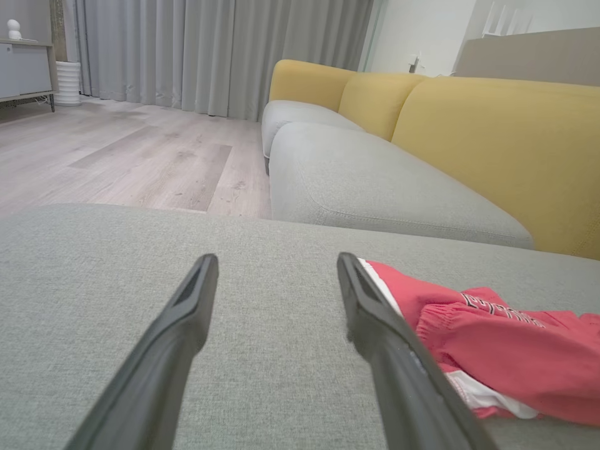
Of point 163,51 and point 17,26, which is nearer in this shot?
point 17,26

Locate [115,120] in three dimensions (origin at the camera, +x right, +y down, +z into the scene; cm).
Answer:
(-148.8, -84.8, 237.0)

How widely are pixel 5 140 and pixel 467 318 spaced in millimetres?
2257

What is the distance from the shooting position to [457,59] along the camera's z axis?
174.6cm

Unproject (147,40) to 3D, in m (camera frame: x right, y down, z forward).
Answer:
(-1.562, -1.898, 3.047)

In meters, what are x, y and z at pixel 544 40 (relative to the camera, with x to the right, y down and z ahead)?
(0.936, -0.710, 1.226)

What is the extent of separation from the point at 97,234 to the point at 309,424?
11.33 inches

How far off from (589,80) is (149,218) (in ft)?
4.524

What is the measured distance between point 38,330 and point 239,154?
2022 mm

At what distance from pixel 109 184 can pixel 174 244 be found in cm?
121.4

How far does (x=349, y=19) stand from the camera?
327.6 centimetres

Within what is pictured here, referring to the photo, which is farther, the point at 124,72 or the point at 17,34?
the point at 124,72

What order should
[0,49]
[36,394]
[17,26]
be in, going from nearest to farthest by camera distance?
[36,394] → [0,49] → [17,26]

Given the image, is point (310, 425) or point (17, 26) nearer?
point (310, 425)

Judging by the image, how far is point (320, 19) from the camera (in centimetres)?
323.2

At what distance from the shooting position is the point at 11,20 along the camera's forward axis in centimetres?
196.8

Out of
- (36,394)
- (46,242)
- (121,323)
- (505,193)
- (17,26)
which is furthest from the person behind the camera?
(17,26)

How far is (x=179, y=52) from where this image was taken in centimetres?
314.2

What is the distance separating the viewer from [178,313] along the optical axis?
73mm

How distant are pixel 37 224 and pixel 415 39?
258.6cm

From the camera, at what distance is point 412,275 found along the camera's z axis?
35.0 cm

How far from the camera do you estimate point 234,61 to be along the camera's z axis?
3.269 metres

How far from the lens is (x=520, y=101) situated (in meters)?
0.918
